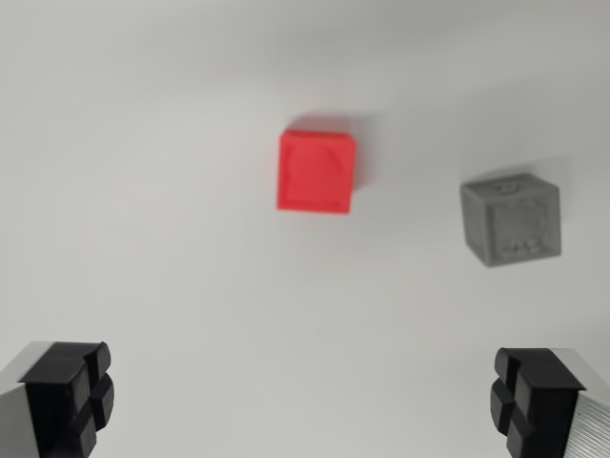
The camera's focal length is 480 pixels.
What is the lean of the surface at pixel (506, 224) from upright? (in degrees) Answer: 89°
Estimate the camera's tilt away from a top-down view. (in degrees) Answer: 17°
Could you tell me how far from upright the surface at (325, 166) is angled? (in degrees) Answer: 89°
